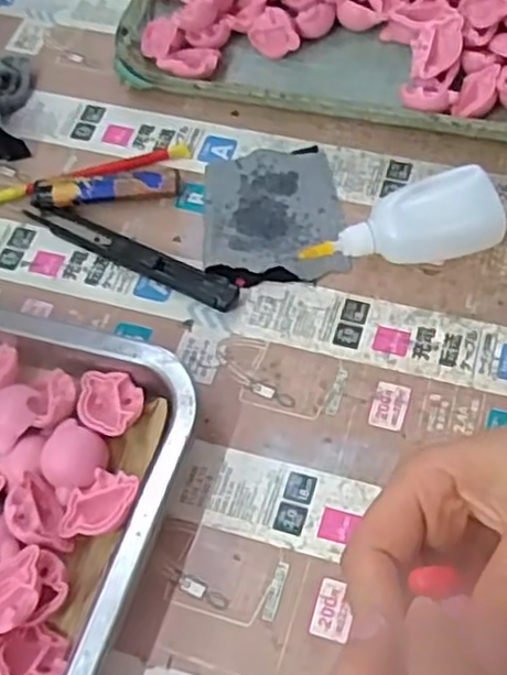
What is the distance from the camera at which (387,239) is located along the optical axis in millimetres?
396

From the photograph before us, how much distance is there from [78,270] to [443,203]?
197 mm

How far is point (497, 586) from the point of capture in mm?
226

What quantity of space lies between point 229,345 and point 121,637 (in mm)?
143

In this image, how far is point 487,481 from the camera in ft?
0.83

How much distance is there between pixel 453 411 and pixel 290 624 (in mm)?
121

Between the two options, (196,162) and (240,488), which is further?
(196,162)

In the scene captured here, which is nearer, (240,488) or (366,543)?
(366,543)

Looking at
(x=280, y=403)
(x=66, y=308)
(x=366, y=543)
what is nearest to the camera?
(x=366, y=543)

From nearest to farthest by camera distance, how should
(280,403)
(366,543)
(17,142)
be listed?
1. (366,543)
2. (280,403)
3. (17,142)

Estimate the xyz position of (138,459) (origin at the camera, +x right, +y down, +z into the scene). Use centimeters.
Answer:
(-5.2, 5.6, 37.1)

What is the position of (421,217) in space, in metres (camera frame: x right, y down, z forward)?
(0.085, -0.061, 0.394)

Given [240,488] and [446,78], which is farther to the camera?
[446,78]

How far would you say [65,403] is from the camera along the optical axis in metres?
0.37

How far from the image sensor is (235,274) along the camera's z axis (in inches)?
16.23

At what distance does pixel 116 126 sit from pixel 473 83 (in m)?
0.21

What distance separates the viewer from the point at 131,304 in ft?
1.38

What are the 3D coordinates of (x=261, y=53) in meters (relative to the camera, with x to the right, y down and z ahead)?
(0.006, -0.177, 0.492)

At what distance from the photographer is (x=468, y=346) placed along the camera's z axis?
15.12 inches

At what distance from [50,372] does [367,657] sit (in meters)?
0.23

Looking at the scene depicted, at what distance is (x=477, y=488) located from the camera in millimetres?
254

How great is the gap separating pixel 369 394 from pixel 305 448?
4.1 centimetres

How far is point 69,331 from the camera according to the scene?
386 mm
